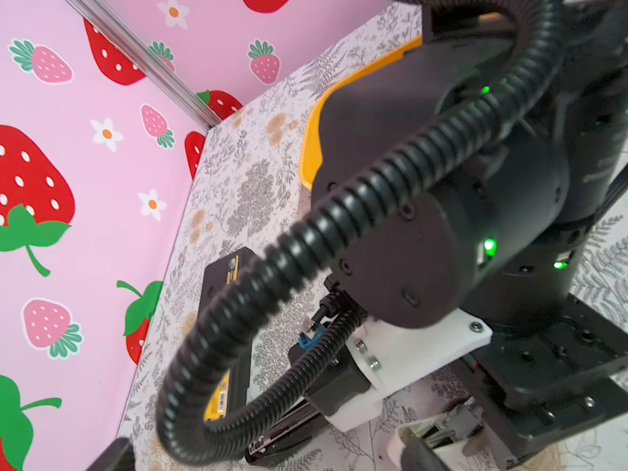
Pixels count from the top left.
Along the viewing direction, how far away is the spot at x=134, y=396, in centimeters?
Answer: Approximately 53.1 cm
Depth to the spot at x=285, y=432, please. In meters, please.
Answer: Approximately 0.331 m
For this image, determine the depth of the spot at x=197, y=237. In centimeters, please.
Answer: Approximately 64.9 cm
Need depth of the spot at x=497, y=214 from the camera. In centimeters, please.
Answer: Approximately 9.5 cm
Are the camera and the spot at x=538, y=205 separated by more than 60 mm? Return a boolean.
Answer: True
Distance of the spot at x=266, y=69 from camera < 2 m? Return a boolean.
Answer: True
